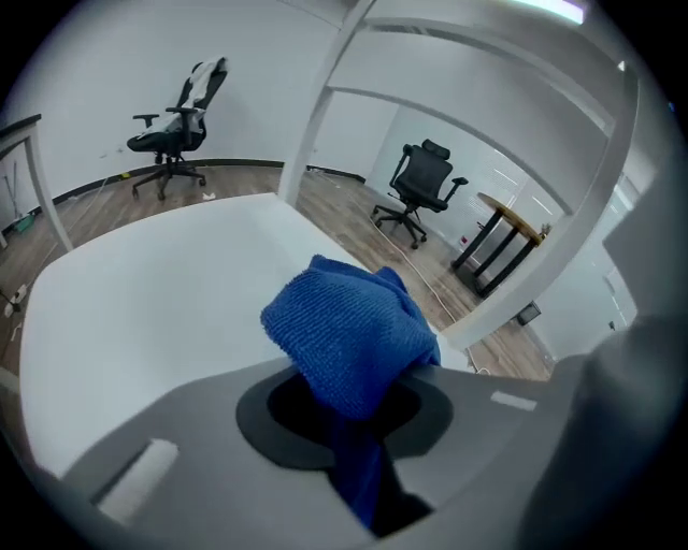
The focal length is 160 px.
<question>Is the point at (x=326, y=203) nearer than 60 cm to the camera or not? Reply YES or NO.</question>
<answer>NO</answer>
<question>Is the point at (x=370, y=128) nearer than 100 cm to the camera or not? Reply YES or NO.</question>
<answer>NO</answer>
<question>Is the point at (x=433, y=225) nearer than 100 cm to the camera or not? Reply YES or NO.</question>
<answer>NO</answer>
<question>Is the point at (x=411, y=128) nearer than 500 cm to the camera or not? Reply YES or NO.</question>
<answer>YES</answer>
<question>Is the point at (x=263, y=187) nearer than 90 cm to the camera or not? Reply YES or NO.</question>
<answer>NO</answer>
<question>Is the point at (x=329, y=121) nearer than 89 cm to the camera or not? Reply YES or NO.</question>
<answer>NO</answer>
